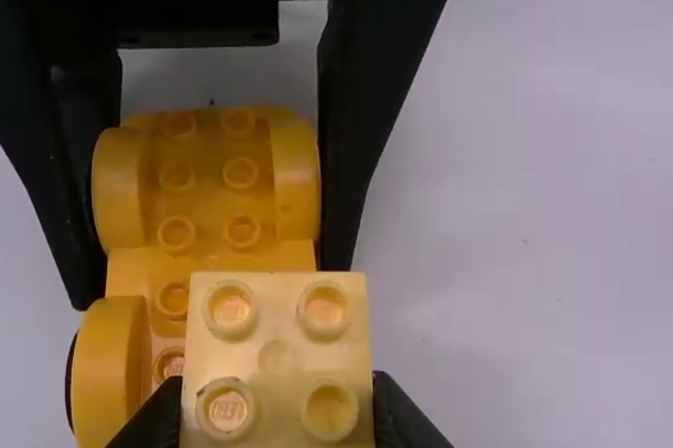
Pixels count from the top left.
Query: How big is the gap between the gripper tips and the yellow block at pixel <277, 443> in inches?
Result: That's about 0.6 inches.
